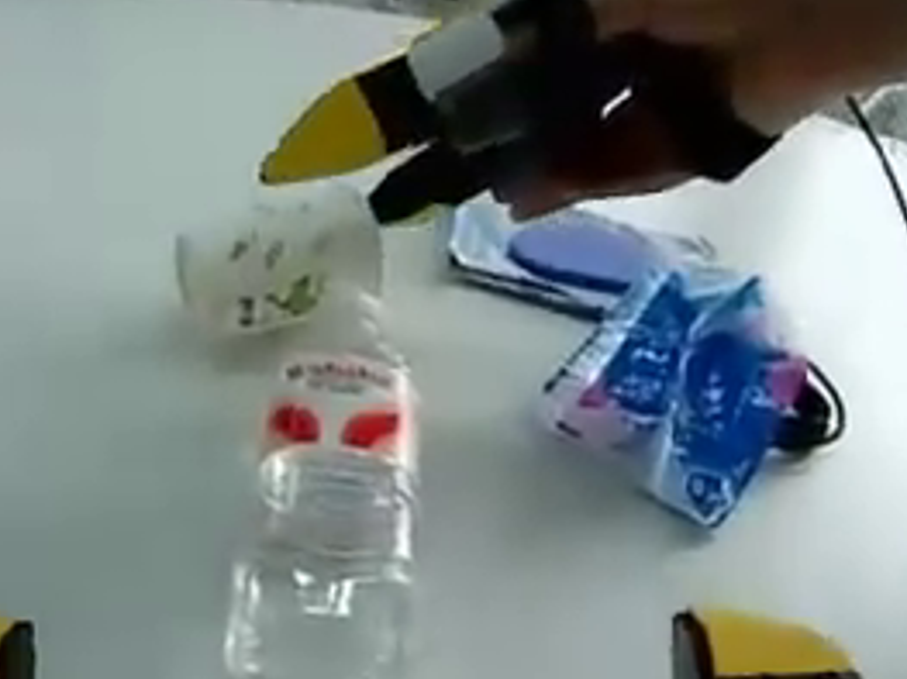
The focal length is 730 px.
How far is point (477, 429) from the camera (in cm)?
31.9
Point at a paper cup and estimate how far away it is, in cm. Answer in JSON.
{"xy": [256, 270], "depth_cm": 31.6}
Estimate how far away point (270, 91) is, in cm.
67.4
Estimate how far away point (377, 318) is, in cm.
31.0
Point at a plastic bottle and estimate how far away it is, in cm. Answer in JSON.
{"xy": [325, 573], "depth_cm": 18.9}
